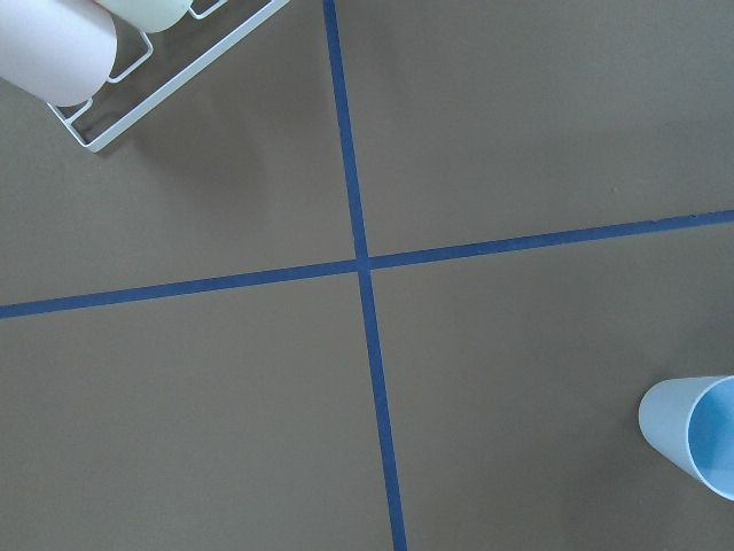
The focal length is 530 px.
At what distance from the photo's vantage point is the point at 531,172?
0.427 m

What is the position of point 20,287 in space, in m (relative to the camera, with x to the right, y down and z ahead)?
(-0.278, 0.007, 0.426)

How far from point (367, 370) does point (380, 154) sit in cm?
17.2

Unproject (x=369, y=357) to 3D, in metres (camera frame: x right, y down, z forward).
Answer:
(0.002, 0.062, 0.418)

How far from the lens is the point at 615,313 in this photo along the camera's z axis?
0.418 m

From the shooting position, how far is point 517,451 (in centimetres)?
41.2

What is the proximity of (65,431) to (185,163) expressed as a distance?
23.1 cm

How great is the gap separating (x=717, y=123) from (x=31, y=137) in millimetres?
558

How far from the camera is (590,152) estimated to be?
1.404 feet

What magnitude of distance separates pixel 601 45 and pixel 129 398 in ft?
1.554

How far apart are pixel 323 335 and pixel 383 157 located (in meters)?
0.150

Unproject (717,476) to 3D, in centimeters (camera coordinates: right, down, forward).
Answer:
(24.9, 14.1, 37.7)

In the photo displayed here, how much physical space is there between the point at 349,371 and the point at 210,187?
0.184 meters

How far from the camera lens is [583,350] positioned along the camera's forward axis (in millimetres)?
417

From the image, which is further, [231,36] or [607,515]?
[231,36]

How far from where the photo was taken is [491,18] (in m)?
0.438

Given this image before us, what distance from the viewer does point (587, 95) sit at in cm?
43.2

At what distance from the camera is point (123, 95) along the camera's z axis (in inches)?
17.07

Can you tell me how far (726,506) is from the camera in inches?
16.03
